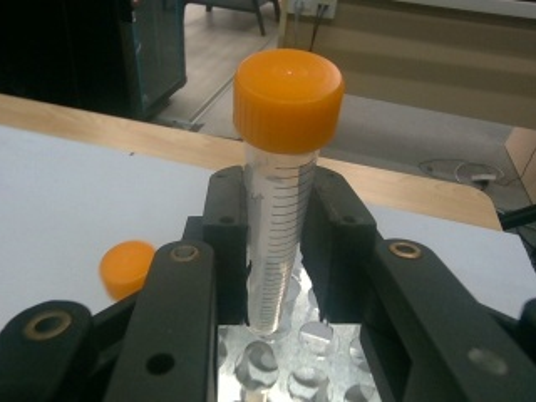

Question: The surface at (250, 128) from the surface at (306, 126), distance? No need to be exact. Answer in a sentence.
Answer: Between the surface at (250, 128) and the surface at (306, 126), the distance is 1 cm.

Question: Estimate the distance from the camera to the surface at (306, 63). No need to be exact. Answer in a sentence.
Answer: The distance between the lens and the surface at (306, 63) is 6 cm.

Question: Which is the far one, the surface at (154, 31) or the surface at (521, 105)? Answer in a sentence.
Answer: Between the surface at (154, 31) and the surface at (521, 105), the greater distance from the camera belongs to the surface at (154, 31).

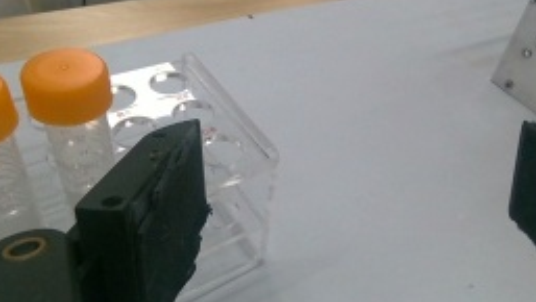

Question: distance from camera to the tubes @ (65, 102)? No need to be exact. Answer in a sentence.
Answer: Measured from the camera, the tubes @ (65, 102) are 12 cm away.

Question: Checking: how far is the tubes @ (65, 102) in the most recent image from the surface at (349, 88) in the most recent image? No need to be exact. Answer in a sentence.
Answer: Going straight from the tubes @ (65, 102) in the most recent image to the surface at (349, 88) in the most recent image covers 25 cm.

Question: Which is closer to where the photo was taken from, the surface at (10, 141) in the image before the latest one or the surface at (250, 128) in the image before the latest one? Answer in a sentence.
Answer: Between the surface at (10, 141) in the image before the latest one and the surface at (250, 128) in the image before the latest one, the one more in the foreground is the surface at (250, 128) in the image before the latest one.

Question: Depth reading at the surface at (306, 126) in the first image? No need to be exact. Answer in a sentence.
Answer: The camera is separated from the surface at (306, 126) in the first image by 6 cm.

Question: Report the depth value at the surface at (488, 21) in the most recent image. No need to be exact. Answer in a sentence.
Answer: As far as I can tell, the surface at (488, 21) in the most recent image is 44 cm from the camera.

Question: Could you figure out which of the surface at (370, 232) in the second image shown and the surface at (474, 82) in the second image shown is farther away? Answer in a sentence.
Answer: Looking at the surface at (370, 232) in the second image shown and the surface at (474, 82) in the second image shown, the one further back is the surface at (474, 82) in the second image shown.

